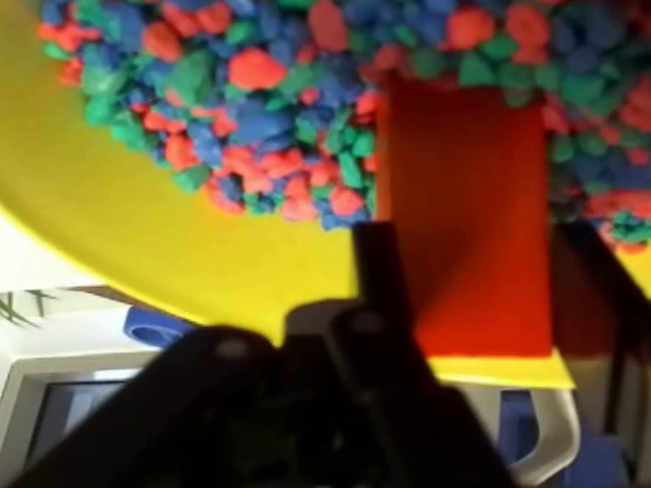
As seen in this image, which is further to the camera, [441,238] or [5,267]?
[5,267]

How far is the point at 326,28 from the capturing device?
5.79 inches

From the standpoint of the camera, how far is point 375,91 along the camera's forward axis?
166 mm

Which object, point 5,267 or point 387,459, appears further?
point 5,267

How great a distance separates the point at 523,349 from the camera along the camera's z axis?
0.171 m

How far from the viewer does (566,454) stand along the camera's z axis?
0.294m

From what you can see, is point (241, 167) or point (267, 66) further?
point (241, 167)

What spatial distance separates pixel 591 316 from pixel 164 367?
0.226 ft

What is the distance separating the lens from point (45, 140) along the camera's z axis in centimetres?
19.1

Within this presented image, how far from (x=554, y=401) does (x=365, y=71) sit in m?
0.178

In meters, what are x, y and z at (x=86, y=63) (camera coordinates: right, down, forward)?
(-0.047, -0.036, 0.179)

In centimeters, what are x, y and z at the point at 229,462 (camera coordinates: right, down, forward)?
(-1.2, 2.7, 11.8)

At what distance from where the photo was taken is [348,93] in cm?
16.4

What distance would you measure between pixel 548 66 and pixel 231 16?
0.052m

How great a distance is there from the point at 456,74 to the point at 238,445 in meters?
0.074

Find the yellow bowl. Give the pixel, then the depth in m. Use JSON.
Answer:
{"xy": [61, 161], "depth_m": 0.198}

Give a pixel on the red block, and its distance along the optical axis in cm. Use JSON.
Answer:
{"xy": [462, 218], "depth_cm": 17.0}

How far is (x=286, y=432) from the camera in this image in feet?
0.394

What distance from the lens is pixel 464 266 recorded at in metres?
0.171
